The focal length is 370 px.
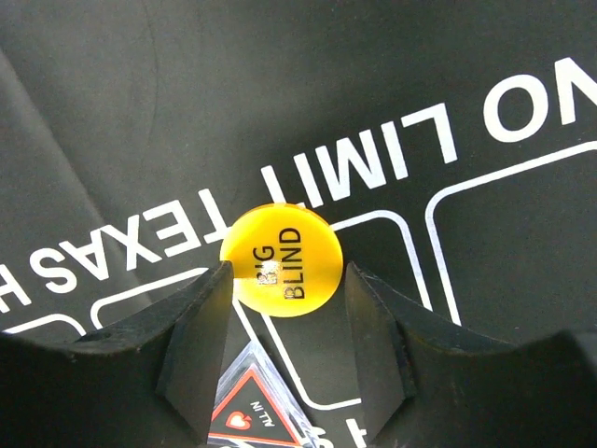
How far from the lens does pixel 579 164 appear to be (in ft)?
0.432

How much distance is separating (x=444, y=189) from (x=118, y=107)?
0.413 ft

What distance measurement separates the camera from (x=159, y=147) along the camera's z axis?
14.0 cm

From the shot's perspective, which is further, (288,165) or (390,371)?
(288,165)

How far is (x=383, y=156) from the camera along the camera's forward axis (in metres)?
0.135

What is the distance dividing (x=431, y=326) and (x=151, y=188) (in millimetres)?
115

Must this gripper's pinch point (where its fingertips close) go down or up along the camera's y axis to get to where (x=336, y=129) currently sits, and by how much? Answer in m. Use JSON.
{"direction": "up", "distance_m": 0.053}

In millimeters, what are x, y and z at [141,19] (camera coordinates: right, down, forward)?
(-53, -69, 124)

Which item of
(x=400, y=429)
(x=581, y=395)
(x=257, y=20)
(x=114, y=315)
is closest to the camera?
(x=581, y=395)

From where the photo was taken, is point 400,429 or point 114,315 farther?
point 114,315

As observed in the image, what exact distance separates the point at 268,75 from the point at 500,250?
11.2 centimetres

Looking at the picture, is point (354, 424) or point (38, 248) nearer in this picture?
point (38, 248)

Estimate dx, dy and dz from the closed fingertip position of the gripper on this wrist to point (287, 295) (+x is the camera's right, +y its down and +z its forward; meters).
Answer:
(-0.001, 0.011, 0.003)

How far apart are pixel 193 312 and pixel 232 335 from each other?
0.275 ft

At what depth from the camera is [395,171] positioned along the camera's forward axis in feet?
0.450

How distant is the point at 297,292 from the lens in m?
0.152

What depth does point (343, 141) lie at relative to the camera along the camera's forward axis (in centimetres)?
13.5

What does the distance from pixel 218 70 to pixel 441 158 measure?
8.6cm

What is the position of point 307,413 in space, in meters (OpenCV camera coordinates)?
(0.005, 0.096, 0.185)

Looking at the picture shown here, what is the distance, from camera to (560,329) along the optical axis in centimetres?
15.7

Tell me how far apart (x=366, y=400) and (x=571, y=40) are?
0.433 ft

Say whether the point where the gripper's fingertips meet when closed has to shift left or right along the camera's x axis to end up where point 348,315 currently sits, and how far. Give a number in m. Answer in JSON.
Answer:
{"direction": "right", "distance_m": 0.024}

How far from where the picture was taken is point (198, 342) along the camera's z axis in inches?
3.81

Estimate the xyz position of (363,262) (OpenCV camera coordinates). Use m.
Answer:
(0.028, 0.016, 0.152)

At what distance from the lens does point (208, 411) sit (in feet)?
0.362

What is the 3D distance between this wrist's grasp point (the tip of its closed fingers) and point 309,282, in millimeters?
10

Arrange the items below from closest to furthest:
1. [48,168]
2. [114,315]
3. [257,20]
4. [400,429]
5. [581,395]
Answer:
1. [581,395]
2. [400,429]
3. [257,20]
4. [48,168]
5. [114,315]
